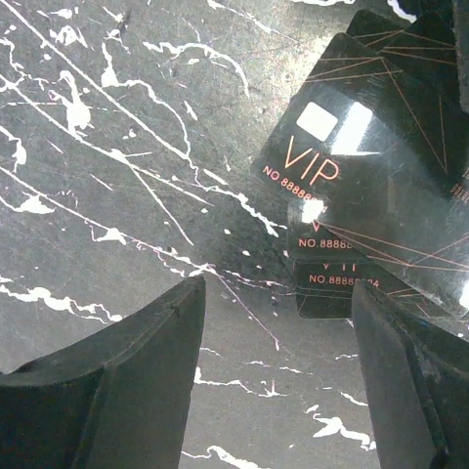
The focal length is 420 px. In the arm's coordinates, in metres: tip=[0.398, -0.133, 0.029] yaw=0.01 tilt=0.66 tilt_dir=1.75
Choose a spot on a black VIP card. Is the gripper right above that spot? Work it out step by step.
Black VIP card: at (368, 155)
Going straight down, the gripper lands at: (279, 280)
Gap right in the image ≈ 0.030 m
Gap up in the image ≈ 0.046 m
Image right, in the arm's axes = (cos(yaw), sin(yaw)) = (cos(0.01), sin(0.01)) = (1.000, 0.010)
Image up, in the arm's axes = (-sin(yaw), cos(yaw)) = (-0.010, 1.000)
Move = gap right × image right + gap up × image up = 0.030 × (1.000, 0.010) + 0.046 × (-0.010, 1.000) = (0.030, 0.046) m
Goal = tip + move = (0.398, -0.133) + (0.030, 0.046) = (0.428, -0.087) m
Distance to move = √(0.030² + 0.046²) = 0.055 m
Lined up (within 0.02 m)? 0.055 ≥ 0.02, so no
